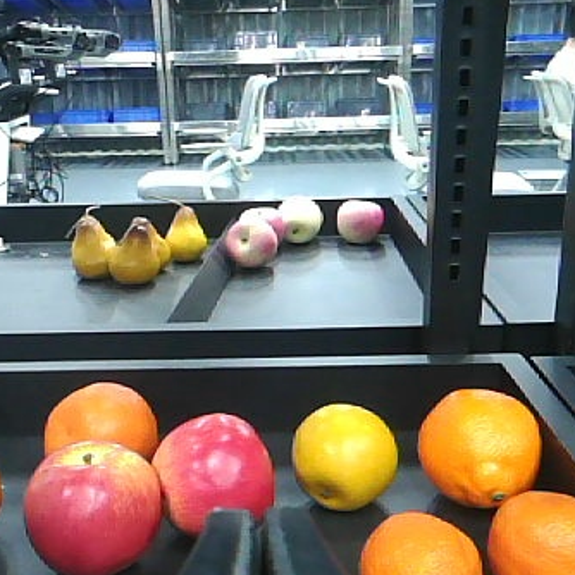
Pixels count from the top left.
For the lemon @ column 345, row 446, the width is 3.2 in.
